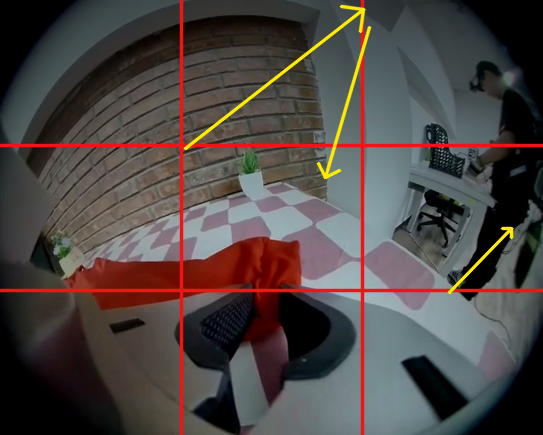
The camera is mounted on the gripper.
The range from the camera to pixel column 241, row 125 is 0.354 m.
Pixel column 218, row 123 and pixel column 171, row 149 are 0.170 m apart.
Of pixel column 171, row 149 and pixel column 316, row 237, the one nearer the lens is pixel column 316, row 237.
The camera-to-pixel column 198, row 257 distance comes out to 0.182 m.
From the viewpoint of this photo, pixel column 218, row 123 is 0.331 m away.
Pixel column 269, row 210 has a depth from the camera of 0.277 m.
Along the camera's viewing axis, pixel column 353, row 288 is 0.102 m out.
